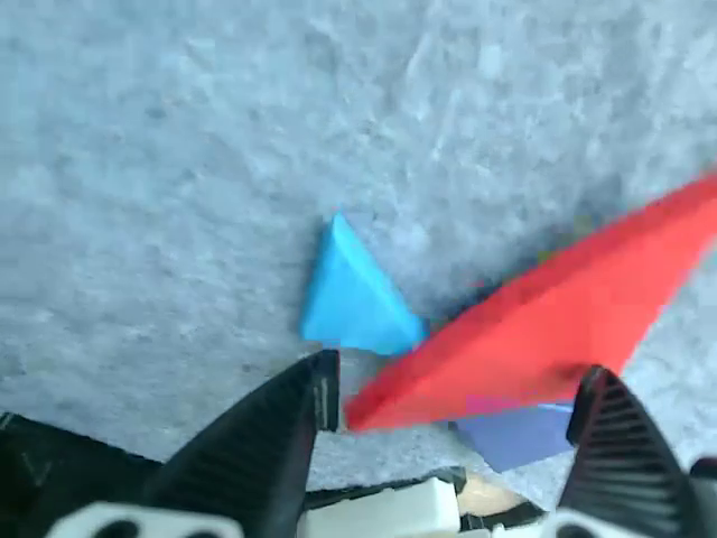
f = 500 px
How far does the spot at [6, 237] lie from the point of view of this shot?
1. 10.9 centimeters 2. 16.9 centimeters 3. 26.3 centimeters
1

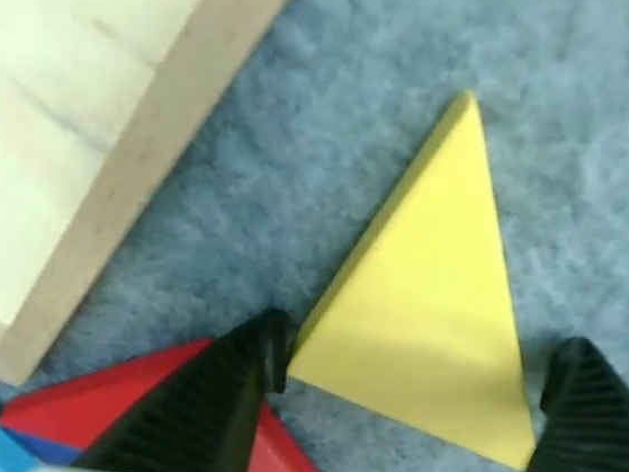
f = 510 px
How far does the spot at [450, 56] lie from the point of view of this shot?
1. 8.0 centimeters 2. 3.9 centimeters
1

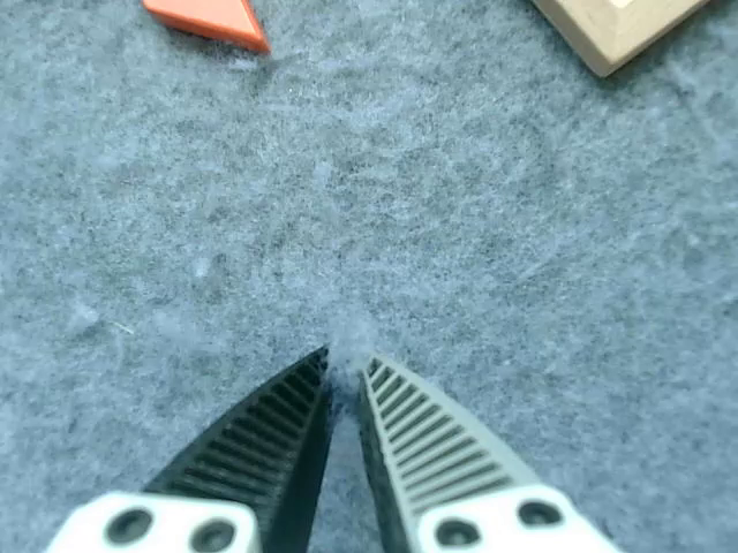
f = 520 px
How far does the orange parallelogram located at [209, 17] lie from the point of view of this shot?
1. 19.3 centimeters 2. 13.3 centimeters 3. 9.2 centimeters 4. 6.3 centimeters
2

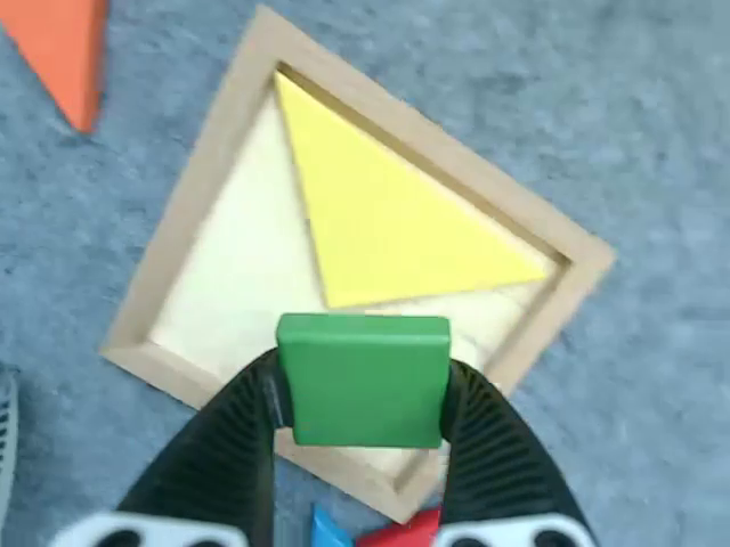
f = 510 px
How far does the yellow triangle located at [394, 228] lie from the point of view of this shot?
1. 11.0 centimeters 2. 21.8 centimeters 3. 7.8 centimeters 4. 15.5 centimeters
4

